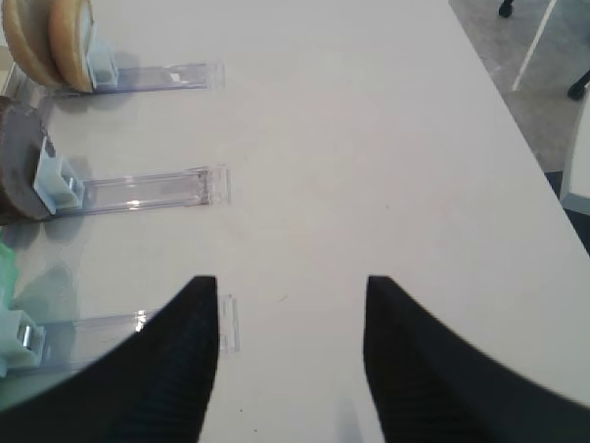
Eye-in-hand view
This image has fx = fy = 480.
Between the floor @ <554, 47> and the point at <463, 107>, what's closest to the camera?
The point at <463, 107>.
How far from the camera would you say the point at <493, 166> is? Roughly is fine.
42 centimetres.
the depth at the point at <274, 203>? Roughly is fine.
40 centimetres.
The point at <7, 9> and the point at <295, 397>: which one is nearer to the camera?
The point at <295, 397>.
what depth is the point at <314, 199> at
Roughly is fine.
40 centimetres.
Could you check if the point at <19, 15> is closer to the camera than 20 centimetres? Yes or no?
No.
